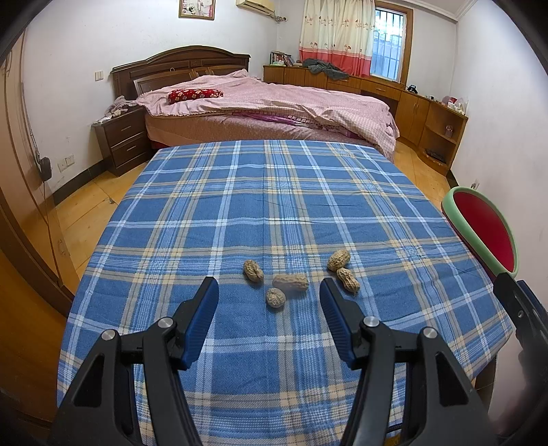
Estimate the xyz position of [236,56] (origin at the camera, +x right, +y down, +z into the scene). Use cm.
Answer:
(-48.4, -239.0, 222.9)

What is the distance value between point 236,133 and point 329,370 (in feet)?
3.828

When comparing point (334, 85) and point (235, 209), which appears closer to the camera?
point (235, 209)

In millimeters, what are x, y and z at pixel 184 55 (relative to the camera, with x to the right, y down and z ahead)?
(-959, -1892, 1603)

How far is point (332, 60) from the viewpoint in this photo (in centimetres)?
252.4

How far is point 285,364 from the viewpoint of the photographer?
13.8 cm

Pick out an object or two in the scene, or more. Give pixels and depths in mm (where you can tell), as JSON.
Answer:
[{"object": "blue plaid tablecloth", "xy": [274, 205], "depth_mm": 285}, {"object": "dark nightstand", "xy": [125, 140], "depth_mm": 1340}, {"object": "bucket", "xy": [486, 233]}, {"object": "pink quilt", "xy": [274, 99]}]

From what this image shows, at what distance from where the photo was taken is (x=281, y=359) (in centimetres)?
14.1

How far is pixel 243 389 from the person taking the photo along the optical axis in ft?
0.397

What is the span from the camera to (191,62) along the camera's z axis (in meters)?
1.736

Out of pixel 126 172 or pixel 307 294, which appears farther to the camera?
pixel 126 172

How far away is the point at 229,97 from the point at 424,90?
3.014m

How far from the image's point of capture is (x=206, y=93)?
51.16 inches

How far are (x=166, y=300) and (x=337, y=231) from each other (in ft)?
0.678

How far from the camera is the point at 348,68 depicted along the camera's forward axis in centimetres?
245.6

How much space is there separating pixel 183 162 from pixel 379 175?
0.396 m

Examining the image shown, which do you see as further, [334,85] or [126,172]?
[334,85]

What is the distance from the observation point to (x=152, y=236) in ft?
0.763
